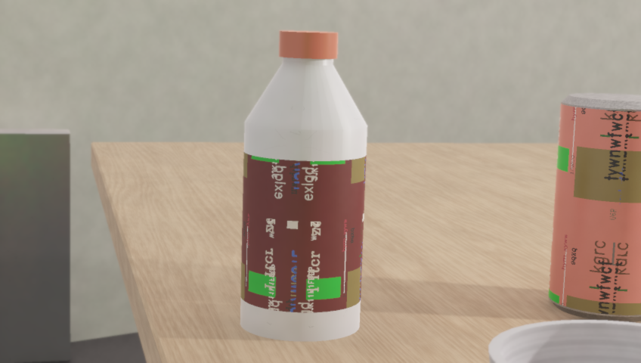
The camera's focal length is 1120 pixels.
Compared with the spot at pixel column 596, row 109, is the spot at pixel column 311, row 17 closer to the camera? no
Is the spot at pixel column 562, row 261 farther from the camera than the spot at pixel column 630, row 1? no
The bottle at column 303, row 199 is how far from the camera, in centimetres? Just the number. 55.1
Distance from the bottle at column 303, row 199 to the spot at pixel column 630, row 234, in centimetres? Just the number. 18.6
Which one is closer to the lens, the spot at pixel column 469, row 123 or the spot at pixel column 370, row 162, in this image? spot at pixel column 370, row 162
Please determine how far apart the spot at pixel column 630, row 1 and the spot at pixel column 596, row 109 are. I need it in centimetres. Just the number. 386.4
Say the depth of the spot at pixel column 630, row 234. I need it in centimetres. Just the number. 60.6
